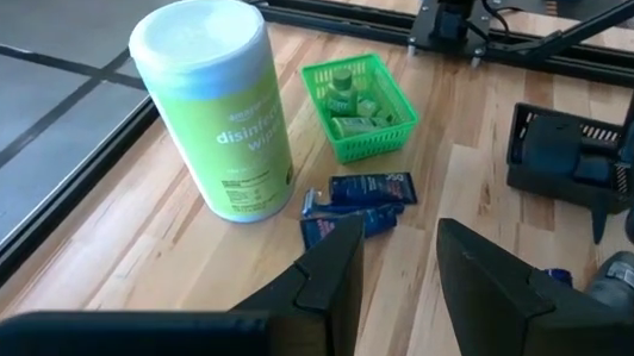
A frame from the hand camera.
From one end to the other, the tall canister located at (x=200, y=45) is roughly 8.9 inches.
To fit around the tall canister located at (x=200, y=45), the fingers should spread 4.0 inches.
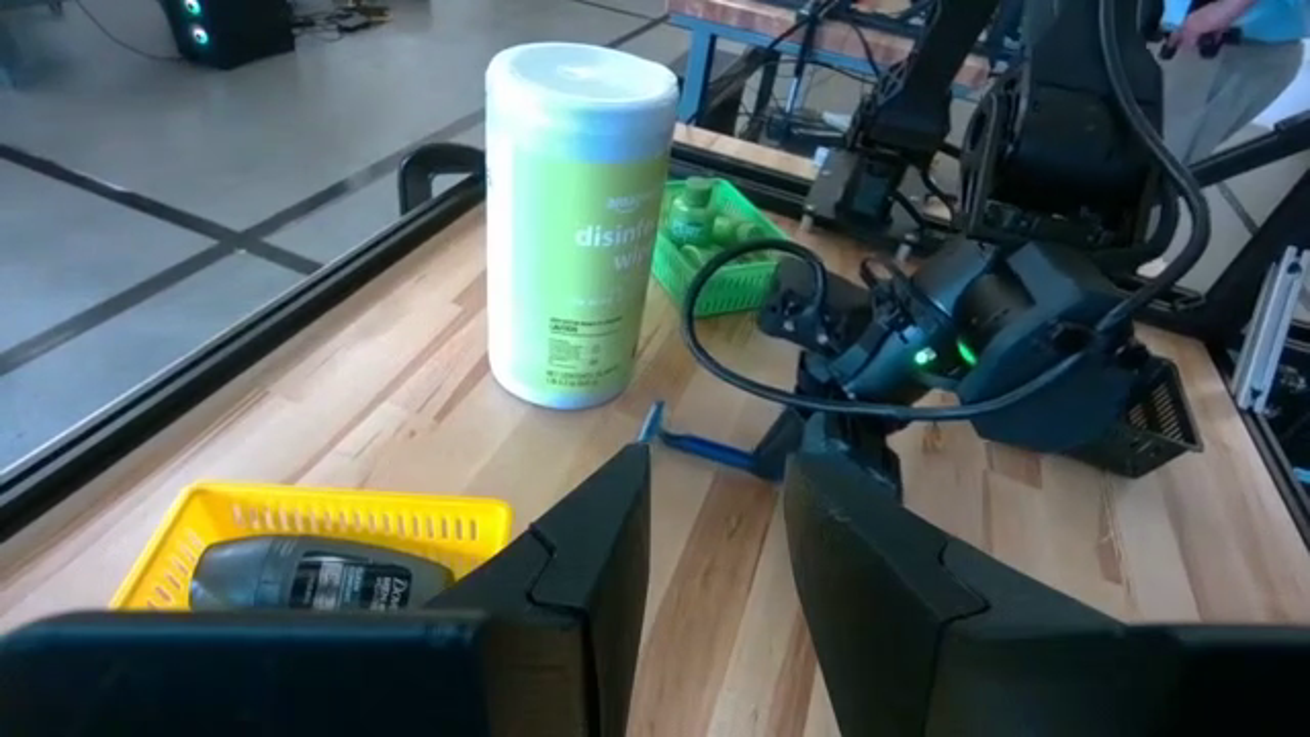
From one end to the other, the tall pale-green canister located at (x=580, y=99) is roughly 8.9 inches.
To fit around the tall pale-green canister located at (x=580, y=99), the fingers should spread 4.0 inches.
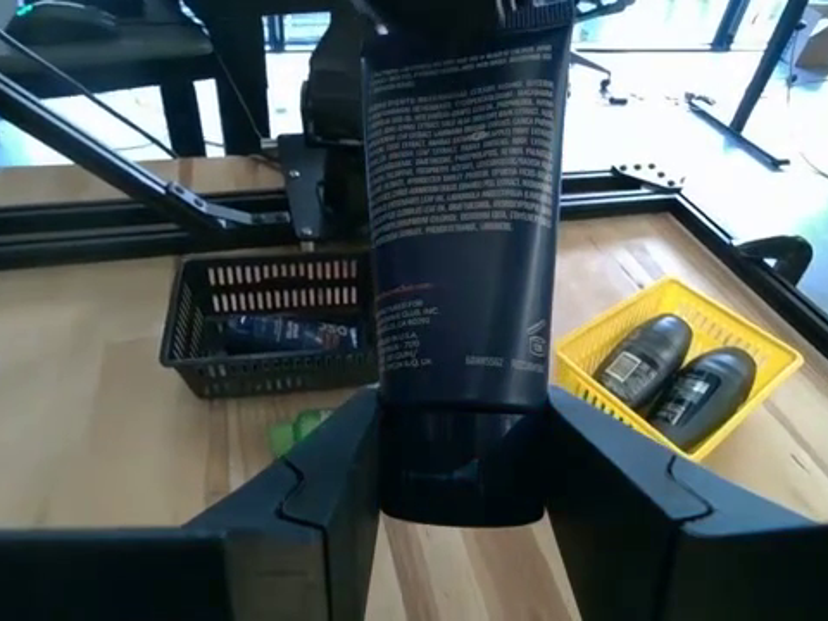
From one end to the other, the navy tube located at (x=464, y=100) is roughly 3.5 inches.
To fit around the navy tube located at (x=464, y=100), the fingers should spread 1.3 inches.
